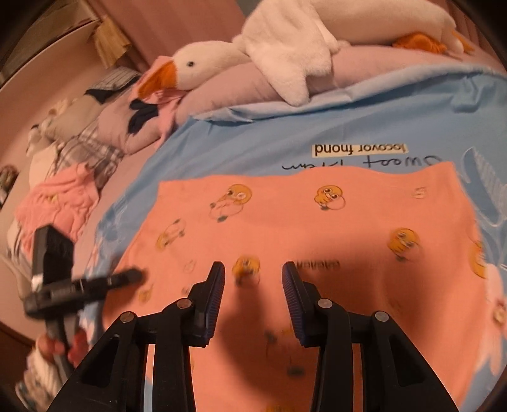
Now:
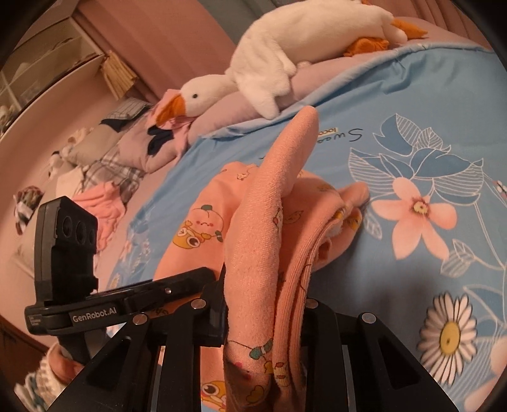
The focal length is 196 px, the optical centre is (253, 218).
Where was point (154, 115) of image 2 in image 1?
[138, 85]
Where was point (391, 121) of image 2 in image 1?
[470, 158]
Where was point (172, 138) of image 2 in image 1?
[156, 115]
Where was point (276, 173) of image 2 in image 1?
moved
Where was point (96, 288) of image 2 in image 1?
moved
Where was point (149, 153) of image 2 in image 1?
[129, 131]
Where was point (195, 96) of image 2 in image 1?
[191, 64]
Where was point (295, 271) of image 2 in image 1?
moved
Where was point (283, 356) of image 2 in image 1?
moved
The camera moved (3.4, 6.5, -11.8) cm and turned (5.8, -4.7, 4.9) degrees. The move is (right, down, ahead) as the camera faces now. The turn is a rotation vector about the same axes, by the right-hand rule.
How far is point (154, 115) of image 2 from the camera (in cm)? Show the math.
In image 1: (138, 85)
Lens distortion: too large to triangulate
Depth by eye: about 64.5 cm
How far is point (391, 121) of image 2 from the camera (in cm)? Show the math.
In image 1: (470, 158)
Lens distortion: too large to triangulate
Depth by eye: about 20.4 cm
